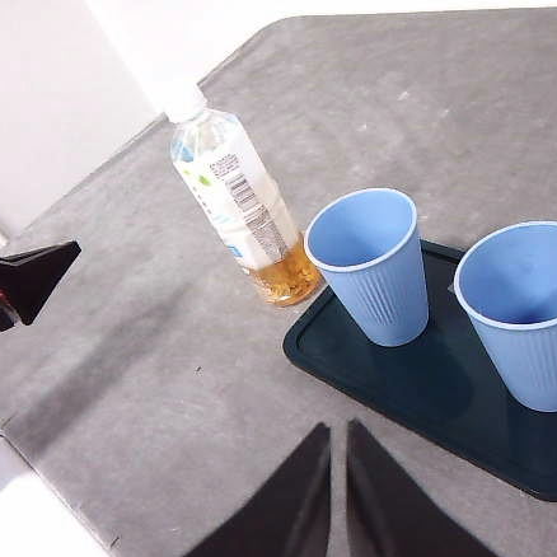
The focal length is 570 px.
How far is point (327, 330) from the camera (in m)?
0.503
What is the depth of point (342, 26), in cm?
91.0
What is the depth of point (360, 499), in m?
0.095
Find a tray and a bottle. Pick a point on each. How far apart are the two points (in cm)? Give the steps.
Tray: pixel (436, 384), depth ≈ 42.9 cm
Bottle: pixel (214, 155), depth ≈ 42.3 cm
Gap in the image plane ≈ 23.7 cm
Depth gap = 42.9 − 42.3 = 0.6 cm
Distance = √(gap in the image plane² + depth gap²) = √(23.7² + 0.6²) = 23.7 cm
